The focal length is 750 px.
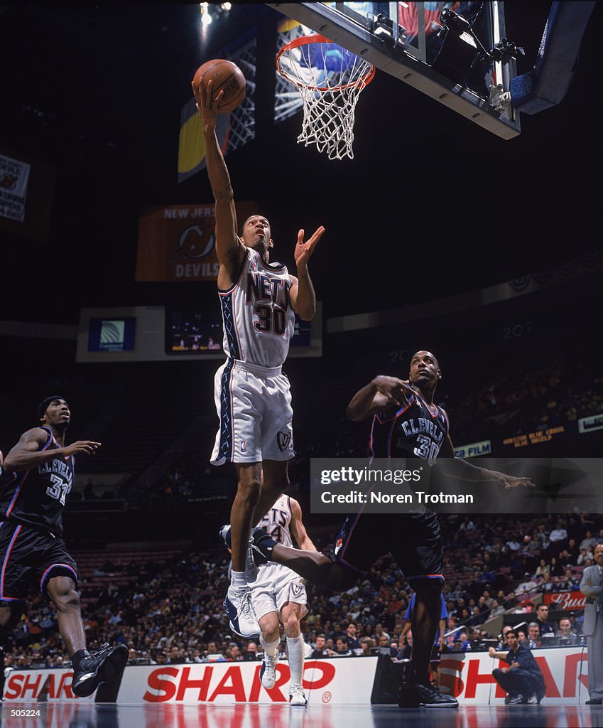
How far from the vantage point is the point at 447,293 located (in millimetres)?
21562

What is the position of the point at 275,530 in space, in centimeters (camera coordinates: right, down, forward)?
(-25, 156, 696)

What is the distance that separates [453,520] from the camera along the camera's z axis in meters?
17.7

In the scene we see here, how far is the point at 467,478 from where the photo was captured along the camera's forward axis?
5613 millimetres

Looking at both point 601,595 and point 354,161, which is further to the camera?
point 354,161

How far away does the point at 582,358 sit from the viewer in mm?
19281

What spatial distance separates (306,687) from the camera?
8.90m

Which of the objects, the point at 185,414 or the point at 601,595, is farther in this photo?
the point at 185,414

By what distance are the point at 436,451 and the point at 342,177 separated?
14221 mm

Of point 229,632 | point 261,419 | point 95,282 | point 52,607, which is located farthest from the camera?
point 95,282

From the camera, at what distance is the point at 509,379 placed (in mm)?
21016

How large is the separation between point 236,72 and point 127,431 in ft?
72.7

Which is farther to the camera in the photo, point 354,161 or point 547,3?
point 354,161

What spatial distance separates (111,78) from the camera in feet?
63.5

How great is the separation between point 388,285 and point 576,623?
13.9 meters

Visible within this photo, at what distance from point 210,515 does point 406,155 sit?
11294 mm

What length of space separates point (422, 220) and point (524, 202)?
2.73m

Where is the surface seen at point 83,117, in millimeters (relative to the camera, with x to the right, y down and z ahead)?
(-5883, -6640, 20125)

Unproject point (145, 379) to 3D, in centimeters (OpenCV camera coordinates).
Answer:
(-542, 56, 2597)

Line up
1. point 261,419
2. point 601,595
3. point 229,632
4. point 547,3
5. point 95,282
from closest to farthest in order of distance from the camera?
point 261,419 → point 601,595 → point 547,3 → point 229,632 → point 95,282

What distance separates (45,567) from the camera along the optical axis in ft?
17.0

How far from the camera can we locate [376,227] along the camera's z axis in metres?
20.0

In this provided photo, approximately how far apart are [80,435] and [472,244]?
14.4 meters
